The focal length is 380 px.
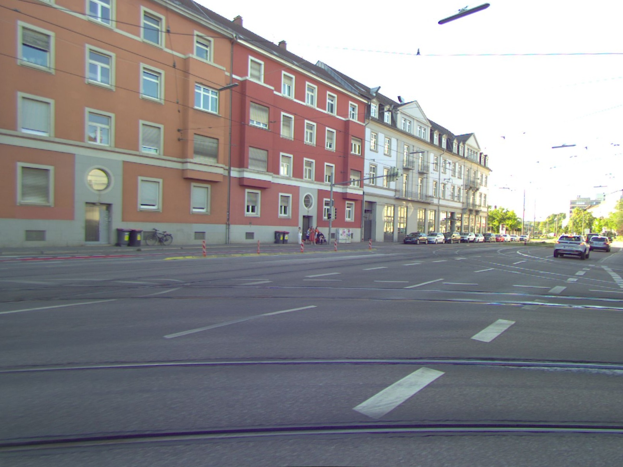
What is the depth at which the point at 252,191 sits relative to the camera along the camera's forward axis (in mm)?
31508

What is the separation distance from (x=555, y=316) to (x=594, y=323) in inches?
22.2

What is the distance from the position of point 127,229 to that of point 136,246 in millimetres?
1492

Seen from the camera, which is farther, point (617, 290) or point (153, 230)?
point (153, 230)

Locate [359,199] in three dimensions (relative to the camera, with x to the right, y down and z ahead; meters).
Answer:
(5.39, -3.60, 42.62)

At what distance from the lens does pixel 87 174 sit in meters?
22.6

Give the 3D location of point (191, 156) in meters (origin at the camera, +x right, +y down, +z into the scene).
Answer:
(-8.18, -5.10, 26.64)

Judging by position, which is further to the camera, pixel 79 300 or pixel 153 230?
pixel 153 230

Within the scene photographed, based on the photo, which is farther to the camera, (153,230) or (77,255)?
(153,230)

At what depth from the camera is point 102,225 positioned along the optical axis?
2339 cm

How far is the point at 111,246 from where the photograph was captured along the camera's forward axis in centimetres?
2194

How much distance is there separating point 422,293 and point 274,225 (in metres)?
25.3

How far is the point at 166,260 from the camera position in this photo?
14.4 metres

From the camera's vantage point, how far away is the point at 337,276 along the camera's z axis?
11.1m

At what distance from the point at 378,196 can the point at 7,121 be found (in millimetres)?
34752

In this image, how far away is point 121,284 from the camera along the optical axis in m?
8.86

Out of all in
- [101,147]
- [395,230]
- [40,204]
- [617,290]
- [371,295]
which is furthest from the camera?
[395,230]

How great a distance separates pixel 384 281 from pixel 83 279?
7489 millimetres

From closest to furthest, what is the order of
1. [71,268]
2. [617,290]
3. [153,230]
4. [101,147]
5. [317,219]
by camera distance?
[617,290] → [71,268] → [101,147] → [153,230] → [317,219]

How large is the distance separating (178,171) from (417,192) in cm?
3692

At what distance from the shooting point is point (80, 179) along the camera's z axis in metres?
22.0

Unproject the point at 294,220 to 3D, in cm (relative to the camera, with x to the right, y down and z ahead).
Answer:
(-155, -113, 3495)

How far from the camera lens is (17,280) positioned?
8985 millimetres
